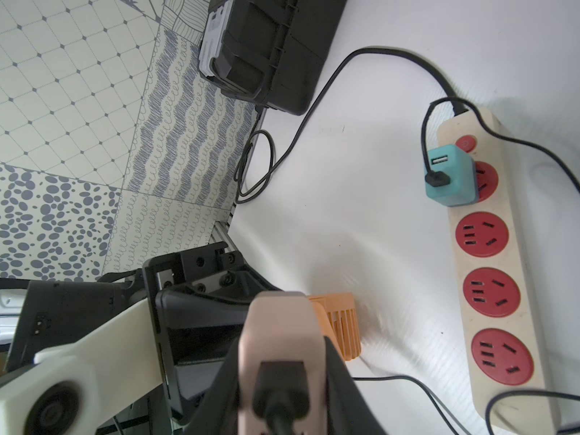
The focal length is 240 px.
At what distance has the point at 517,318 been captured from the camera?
0.642 ft

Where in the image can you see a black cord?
(276, 408)

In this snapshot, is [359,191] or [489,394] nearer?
[489,394]

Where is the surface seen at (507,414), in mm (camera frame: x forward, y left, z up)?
(193, -164, -139)

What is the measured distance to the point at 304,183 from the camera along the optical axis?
1.490 feet

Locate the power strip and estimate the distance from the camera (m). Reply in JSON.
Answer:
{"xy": [483, 235], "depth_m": 0.217}

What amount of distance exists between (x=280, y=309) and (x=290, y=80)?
1.401 feet

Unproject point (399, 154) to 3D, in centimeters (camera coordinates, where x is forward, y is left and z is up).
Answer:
(32.0, -14.1, 7.6)

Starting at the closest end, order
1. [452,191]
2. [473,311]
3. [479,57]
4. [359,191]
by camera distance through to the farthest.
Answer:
[452,191] → [473,311] → [479,57] → [359,191]

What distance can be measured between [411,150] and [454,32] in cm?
13.3

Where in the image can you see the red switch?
[466, 143]

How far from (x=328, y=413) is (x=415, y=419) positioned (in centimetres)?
26.4

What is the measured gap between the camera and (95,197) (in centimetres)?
55.4

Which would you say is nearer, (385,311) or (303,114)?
(385,311)

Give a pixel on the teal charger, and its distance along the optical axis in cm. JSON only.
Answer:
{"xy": [452, 180], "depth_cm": 19.5}

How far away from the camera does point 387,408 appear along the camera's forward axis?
0.936ft

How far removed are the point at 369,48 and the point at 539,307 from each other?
0.36m

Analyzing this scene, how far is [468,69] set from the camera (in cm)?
27.3

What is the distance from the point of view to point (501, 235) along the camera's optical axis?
0.21m

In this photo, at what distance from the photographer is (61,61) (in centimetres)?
44.5

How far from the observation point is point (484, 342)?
0.678 feet
